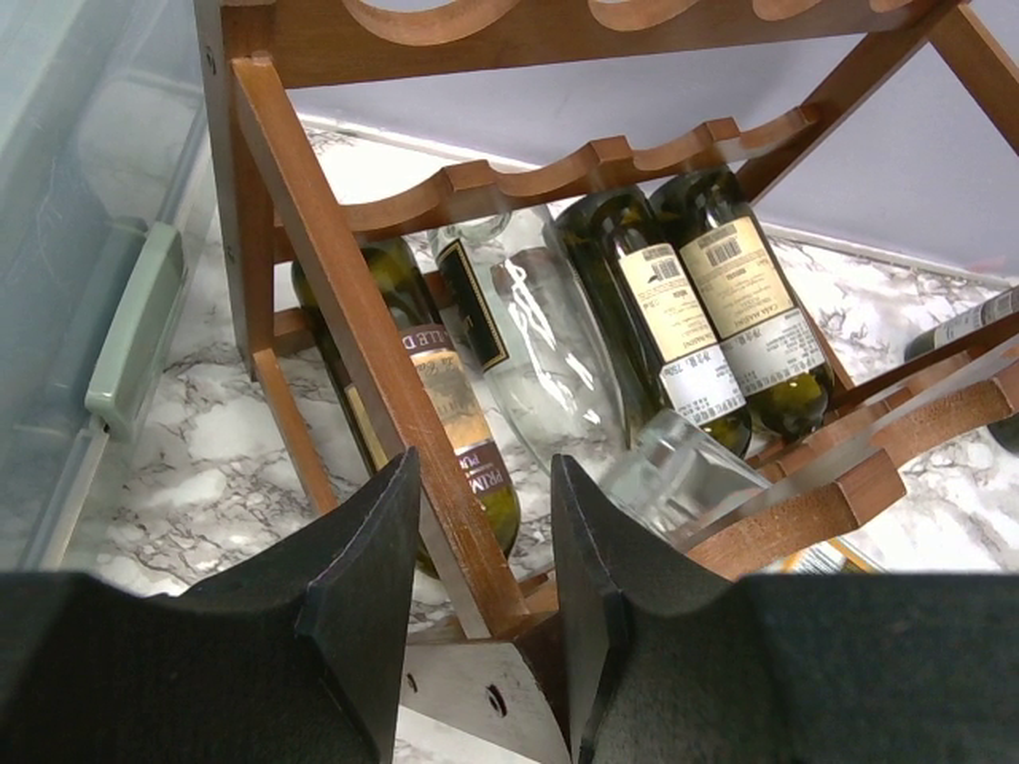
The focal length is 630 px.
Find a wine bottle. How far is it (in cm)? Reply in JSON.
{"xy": [671, 338], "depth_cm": 41.9}
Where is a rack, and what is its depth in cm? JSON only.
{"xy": [836, 478], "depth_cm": 17.9}
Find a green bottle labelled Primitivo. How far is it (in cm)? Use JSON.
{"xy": [780, 365], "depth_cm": 45.9}
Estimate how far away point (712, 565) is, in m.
0.18
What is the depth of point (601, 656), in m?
0.07
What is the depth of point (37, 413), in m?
0.23
